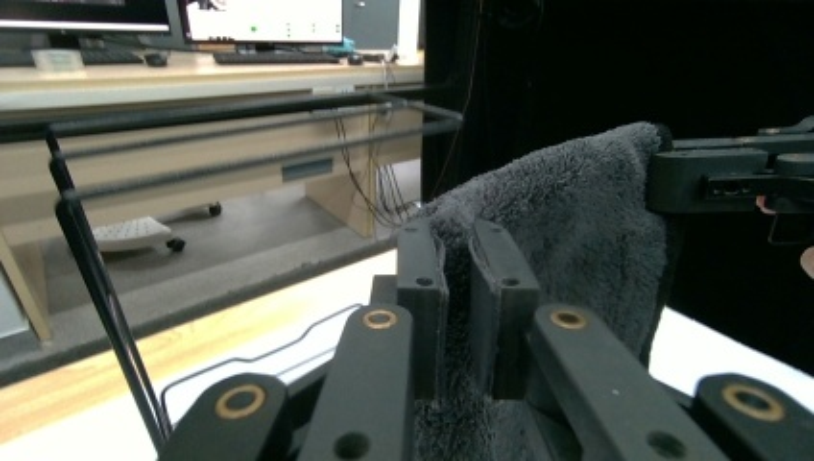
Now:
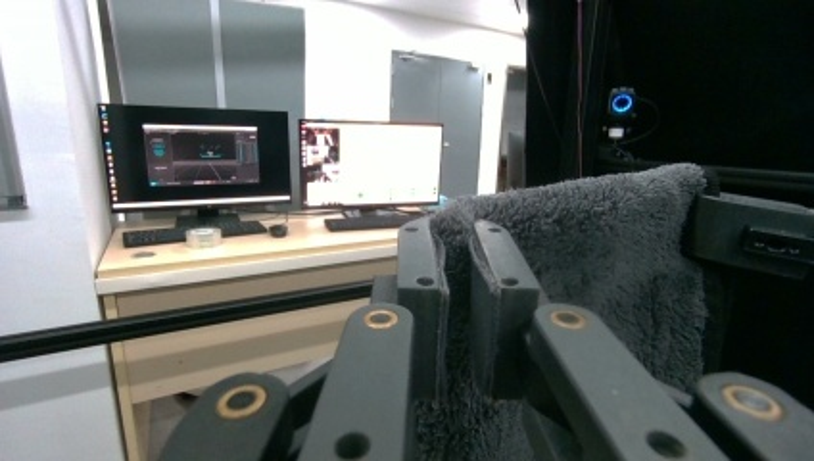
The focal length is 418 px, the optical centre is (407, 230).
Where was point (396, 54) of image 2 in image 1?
out of view
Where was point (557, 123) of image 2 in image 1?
out of view
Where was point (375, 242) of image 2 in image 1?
[271, 74]
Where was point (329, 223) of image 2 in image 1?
[218, 57]
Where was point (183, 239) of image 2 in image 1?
[31, 62]
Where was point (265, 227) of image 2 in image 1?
[140, 57]
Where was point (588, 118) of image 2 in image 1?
out of view
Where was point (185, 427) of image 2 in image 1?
on the gripper
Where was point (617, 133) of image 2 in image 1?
out of view
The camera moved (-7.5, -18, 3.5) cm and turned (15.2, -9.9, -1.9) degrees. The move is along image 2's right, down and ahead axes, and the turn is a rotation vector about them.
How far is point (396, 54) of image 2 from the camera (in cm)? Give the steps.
In image 1: out of view, so can't triangulate
Depth by eye ≈ 434.4 cm
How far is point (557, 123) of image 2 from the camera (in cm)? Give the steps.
In image 1: out of view, so can't triangulate
Depth by eye ≈ 132.3 cm
